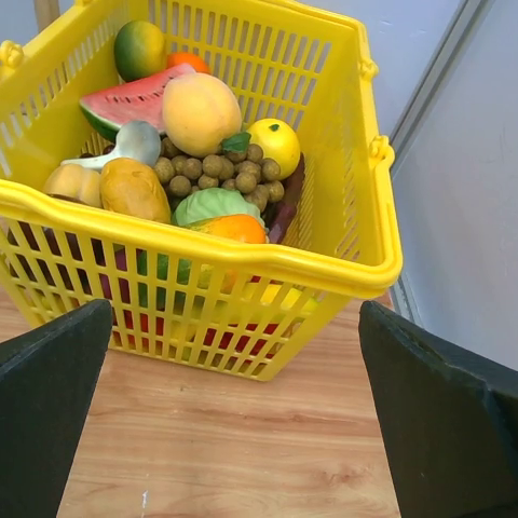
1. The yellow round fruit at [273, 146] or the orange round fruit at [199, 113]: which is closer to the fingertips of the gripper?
orange round fruit
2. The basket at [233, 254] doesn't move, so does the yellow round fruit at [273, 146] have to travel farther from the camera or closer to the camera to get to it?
closer
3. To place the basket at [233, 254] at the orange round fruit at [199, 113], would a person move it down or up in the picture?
up
